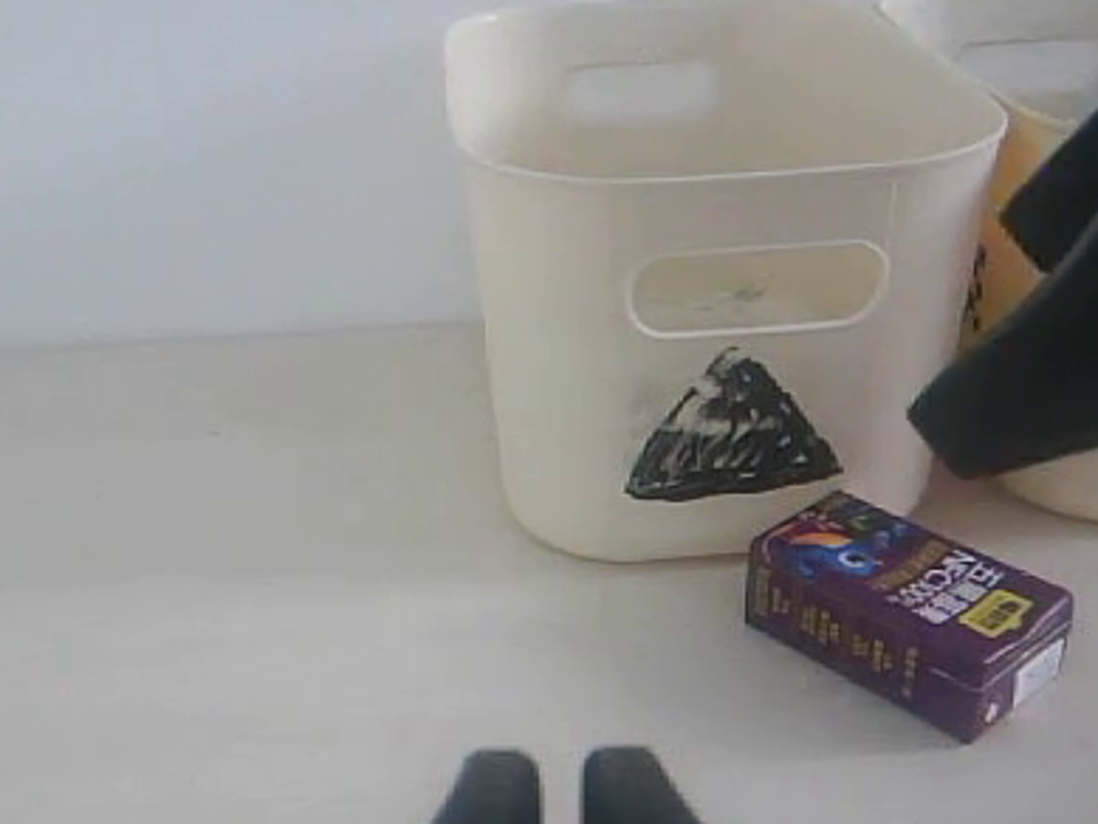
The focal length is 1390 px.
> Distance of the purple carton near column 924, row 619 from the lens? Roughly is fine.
40 centimeters
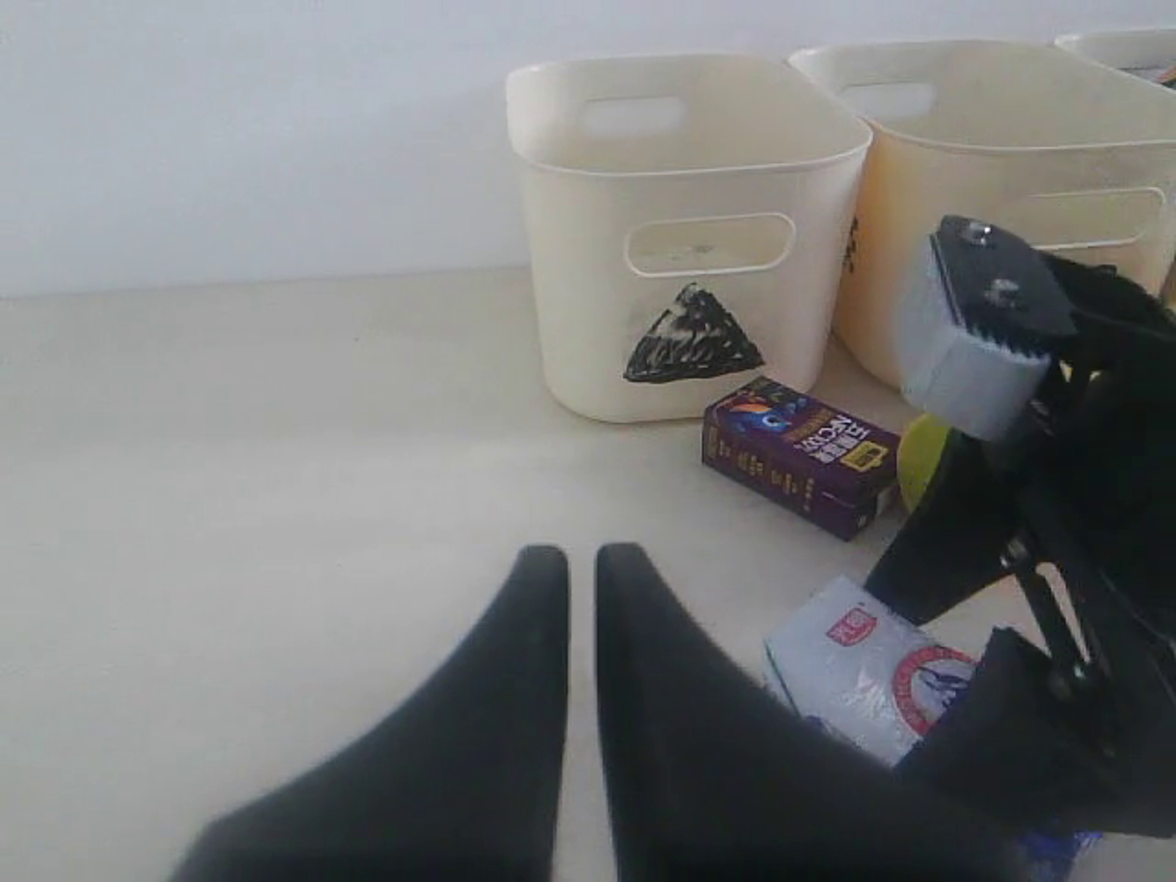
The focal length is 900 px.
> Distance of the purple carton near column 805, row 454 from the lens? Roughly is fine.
40 centimeters
